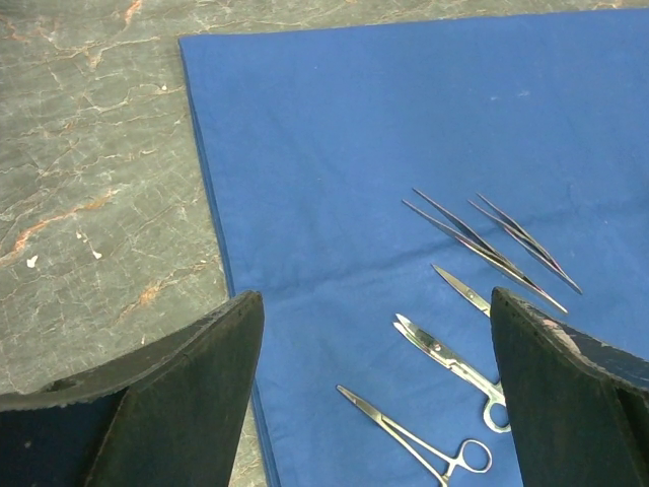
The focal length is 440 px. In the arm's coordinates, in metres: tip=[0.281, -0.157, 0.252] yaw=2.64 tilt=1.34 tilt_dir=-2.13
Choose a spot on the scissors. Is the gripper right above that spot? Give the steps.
Scissors: pixel (393, 428)
Going straight down, the gripper lands at: (322, 389)
Offset right in the image ≈ 0.059 m
Offset up in the image ≈ -0.029 m
Image right, in the arm's axes = (cos(yaw), sin(yaw)) = (cos(2.64), sin(2.64)) = (-0.877, 0.481)
Image up, in the arm's axes = (-sin(yaw), cos(yaw)) = (-0.481, -0.877)
Move = offset right × image right + offset up × image up = 0.059 × (-0.877, 0.481) + (-0.029) × (-0.481, -0.877) = (-0.038, 0.054) m
New position = tip + move = (0.281, -0.157) + (-0.038, 0.054) = (0.243, -0.103) m
Distance to move = √((-0.038)² + 0.054²) = 0.066 m
Lined up (within 0.02 m)? 0.066 ≥ 0.02, so no
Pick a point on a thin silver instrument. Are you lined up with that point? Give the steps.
Thin silver instrument: pixel (467, 237)
Going straight down, the gripper lands at: (322, 389)
Offset right in the image ≈ 0.137 m
Offset up in the image ≈ 0.147 m
Image right, in the arm's axes = (cos(yaw), sin(yaw)) = (cos(2.64), sin(2.64)) = (-0.877, 0.481)
Image up, in the arm's axes = (-sin(yaw), cos(yaw)) = (-0.481, -0.877)
Move = offset right × image right + offset up × image up = 0.137 × (-0.877, 0.481) + 0.147 × (-0.481, -0.877) = (-0.191, -0.063) m
New position = tip + move = (0.281, -0.157) + (-0.191, -0.063) = (0.090, -0.220) m
Distance to move = √((-0.191)² + (-0.063)²) = 0.201 m
Lined up (within 0.02 m)? 0.201 ≥ 0.02, so no
